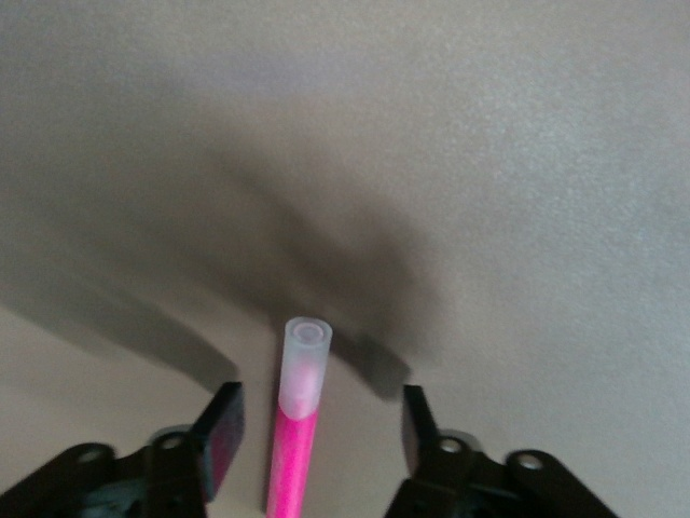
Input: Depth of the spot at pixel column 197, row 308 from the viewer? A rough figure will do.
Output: approximately 14cm
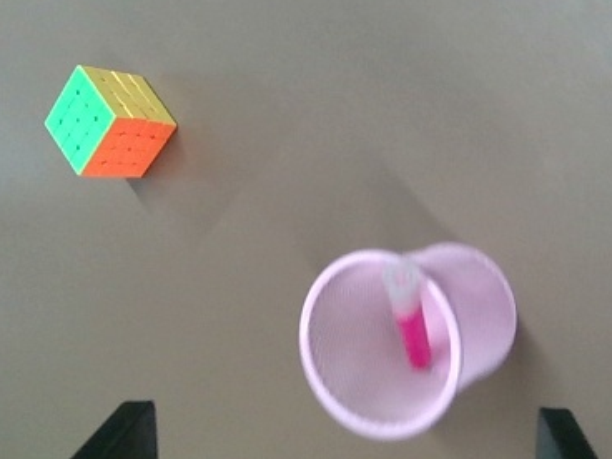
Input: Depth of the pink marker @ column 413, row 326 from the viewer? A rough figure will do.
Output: approximately 34cm
